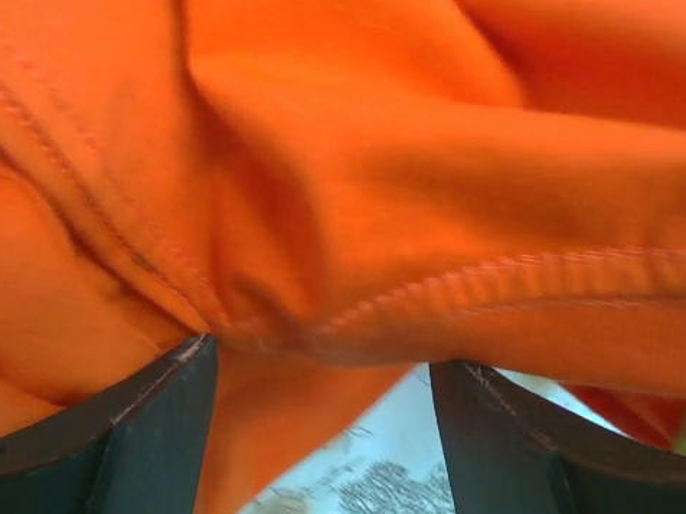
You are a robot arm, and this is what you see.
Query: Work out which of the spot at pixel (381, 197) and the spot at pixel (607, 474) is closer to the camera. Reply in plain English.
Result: Checking the spot at pixel (381, 197) against the spot at pixel (607, 474), the one with less depth is the spot at pixel (607, 474).
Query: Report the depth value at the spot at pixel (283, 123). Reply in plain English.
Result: The distance between the lens and the spot at pixel (283, 123) is 0.111 m.
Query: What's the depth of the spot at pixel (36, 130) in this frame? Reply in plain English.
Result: The image puts the spot at pixel (36, 130) at a depth of 0.103 m.
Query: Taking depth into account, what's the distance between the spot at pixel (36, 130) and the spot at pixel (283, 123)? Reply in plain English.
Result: A straight line from the spot at pixel (36, 130) to the spot at pixel (283, 123) would be 0.046 m long.
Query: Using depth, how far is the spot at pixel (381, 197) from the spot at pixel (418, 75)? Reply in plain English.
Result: The actual distance between the spot at pixel (381, 197) and the spot at pixel (418, 75) is close to 0.028 m.
